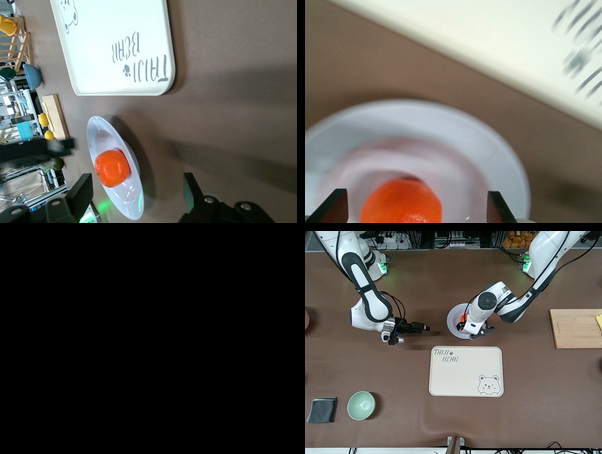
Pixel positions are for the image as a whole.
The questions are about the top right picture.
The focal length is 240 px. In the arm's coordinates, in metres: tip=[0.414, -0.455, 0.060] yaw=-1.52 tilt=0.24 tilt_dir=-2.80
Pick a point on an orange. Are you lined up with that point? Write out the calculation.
Orange: pixel (401, 218)
Spot straight below the gripper: (417, 165)
Gap right in the image: about -0.013 m
Gap up in the image: about -0.015 m
Image right, in the arm's axes = (cos(yaw), sin(yaw)) = (cos(-1.52), sin(-1.52)) = (0.051, -0.999)
Image up, in the arm's axes = (-sin(yaw), cos(yaw)) = (0.999, 0.051)
Move = gap right * image right + gap up * image up = -0.013 * (0.051, -0.999) + (-0.015) * (0.999, 0.051) = (-0.016, 0.012) m
Goal = tip + move = (0.414, -0.455) + (-0.016, 0.012) = (0.398, -0.443) m
Distance to move = sqrt((-0.016)^2 + 0.012^2) = 0.02000 m
Lined up (within 0.02 m)? 0.02000 >= 0.02, so no
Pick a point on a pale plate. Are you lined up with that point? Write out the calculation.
Pale plate: pixel (492, 166)
Spot straight below the gripper: (417, 165)
Gap right in the image: about 0.067 m
Gap up in the image: about -0.002 m
Image right, in the arm's axes = (cos(yaw), sin(yaw)) = (cos(-1.52), sin(-1.52)) = (0.051, -0.999)
Image up, in the arm's axes = (-sin(yaw), cos(yaw)) = (0.999, 0.051)
Move = gap right * image right + gap up * image up = 0.067 * (0.051, -0.999) + (-0.002) * (0.999, 0.051) = (0.001, -0.067) m
Goal = tip + move = (0.414, -0.455) + (0.001, -0.067) = (0.415, -0.522) m
Distance to move = sqrt(0.001^2 + (-0.067)^2) = 0.067 m
Lined up (within 0.02 m)? 0.067 >= 0.02, so no
